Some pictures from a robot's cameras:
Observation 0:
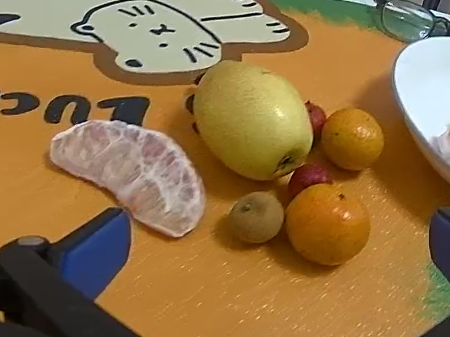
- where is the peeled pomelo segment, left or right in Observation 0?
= left
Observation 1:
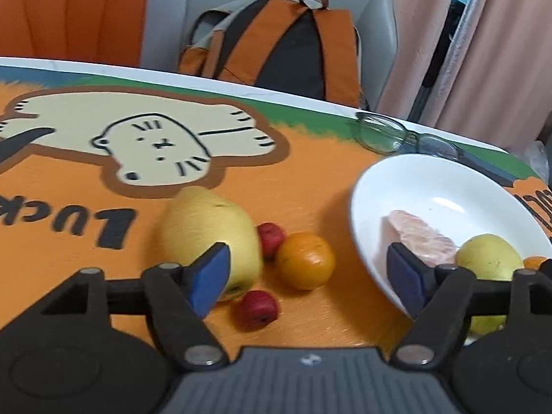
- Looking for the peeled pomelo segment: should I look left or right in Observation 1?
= right
